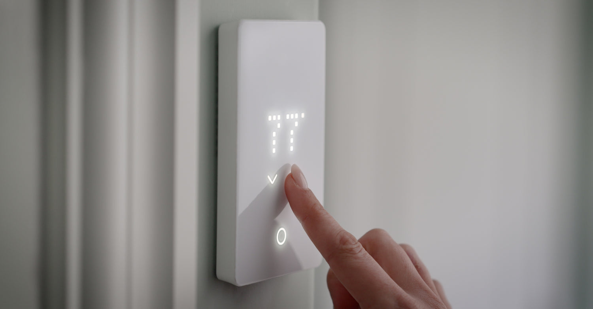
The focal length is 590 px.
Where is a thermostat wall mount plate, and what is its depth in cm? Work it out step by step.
Pixel: (266, 145)
Edge pixels: (255, 281), (275, 22)
Span in the image = √((275 - 255)² + (281 - 22)²) = 260 px
Real span ≈ 13.8 cm
Depth = focal length · real span / span in the image = 590 · 13.8 / 260 = 31.3 cm
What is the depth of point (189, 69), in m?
0.295
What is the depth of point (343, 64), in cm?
41.3
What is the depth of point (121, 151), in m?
0.282
